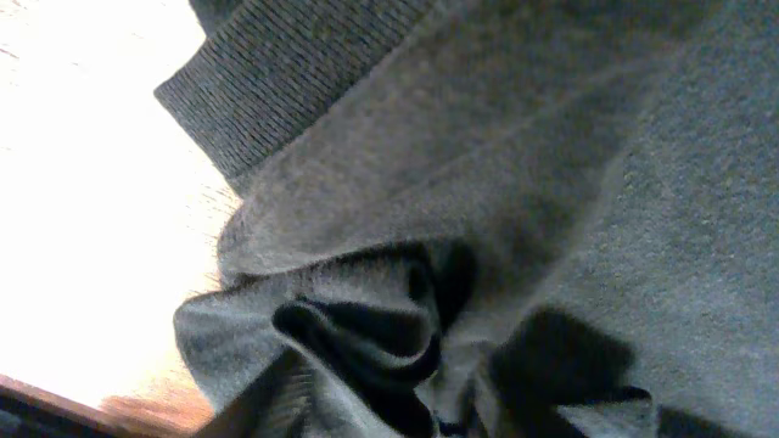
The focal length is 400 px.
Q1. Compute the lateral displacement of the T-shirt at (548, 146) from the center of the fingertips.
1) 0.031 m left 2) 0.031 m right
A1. 2

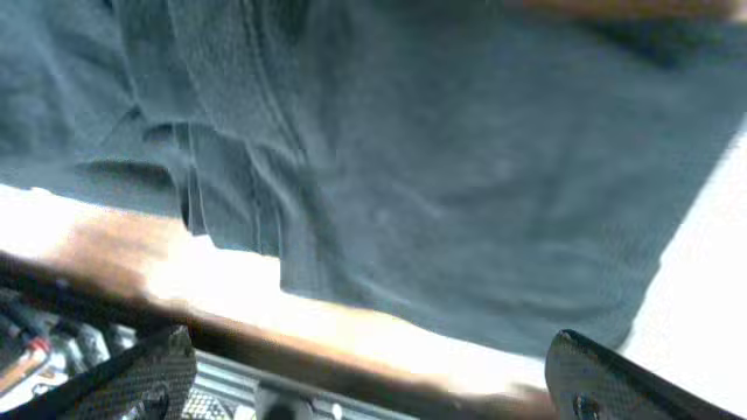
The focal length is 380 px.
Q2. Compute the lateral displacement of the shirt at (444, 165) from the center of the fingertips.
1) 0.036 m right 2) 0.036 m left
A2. 1

